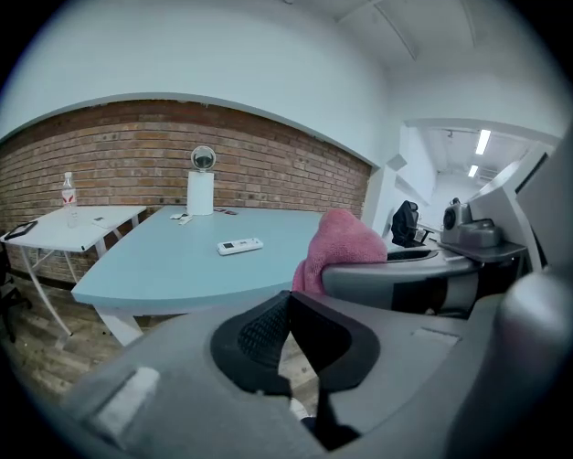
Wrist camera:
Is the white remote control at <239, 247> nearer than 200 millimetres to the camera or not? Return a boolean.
False

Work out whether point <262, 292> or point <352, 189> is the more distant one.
point <352, 189>

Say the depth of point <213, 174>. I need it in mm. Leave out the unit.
629

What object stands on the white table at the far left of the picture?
A clear bottle.

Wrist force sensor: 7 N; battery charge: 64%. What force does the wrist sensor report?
The wrist sensor reports a force of 7 N.

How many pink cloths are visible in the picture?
One.

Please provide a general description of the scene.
The photo shows an indoor room with white upper walls, a brick wall section and a wooden-looking floor. A pale blue table holds a few items, with a smaller white table to its left and a pink cloth to its right. Dark gripper jaws appear in the foreground, and a brightly lit area is visible in the background on the right.

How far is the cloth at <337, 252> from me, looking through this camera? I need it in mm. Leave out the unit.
104

